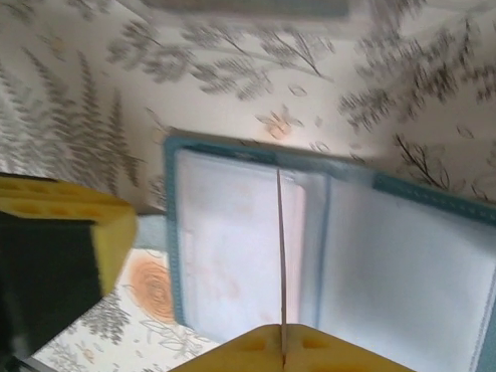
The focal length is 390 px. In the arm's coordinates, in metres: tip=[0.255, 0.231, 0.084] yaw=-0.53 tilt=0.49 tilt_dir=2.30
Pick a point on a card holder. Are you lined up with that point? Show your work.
Card holder: at (430, 279)
Where the gripper would land: (358, 240)
Error right in the picture ≈ 0.027 m
Error up in the picture ≈ -0.010 m
Picture right, in the arm's axes = (cos(yaw), sin(yaw)) = (cos(-0.53), sin(-0.53)) = (0.863, -0.506)
Picture up, in the arm's axes = (-sin(yaw), cos(yaw)) = (0.506, 0.863)
Move = error right × picture right + error up × picture up = 0.027 × (0.863, -0.506) + (-0.010) × (0.506, 0.863) = (0.018, -0.022) m
Target = tip + move = (0.255, 0.231) + (0.018, -0.022) = (0.273, 0.209) m
Length of the move = √(0.018² + (-0.022)²) = 0.028 m
Lined up (within 0.02 m)? 0.028 ≥ 0.02, so no
